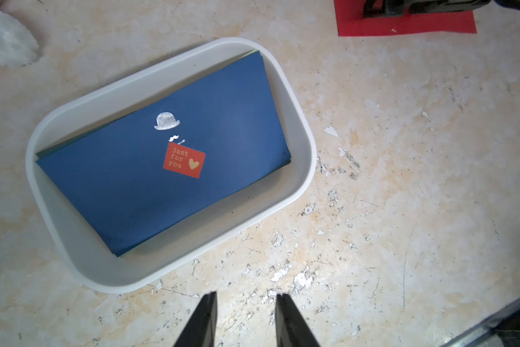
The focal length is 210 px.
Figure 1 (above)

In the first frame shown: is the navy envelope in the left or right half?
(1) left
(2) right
1

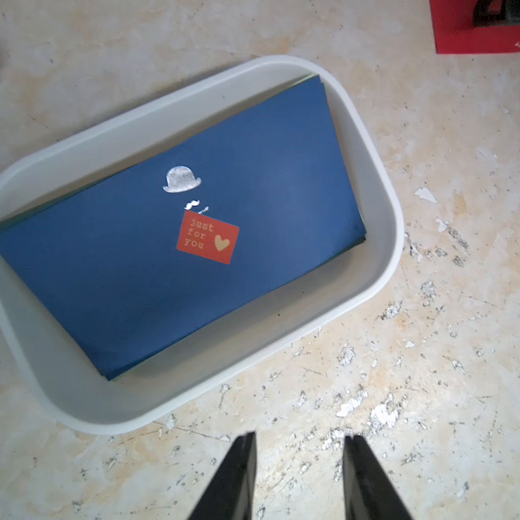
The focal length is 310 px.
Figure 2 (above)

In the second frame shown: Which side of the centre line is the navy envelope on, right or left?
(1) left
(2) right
1

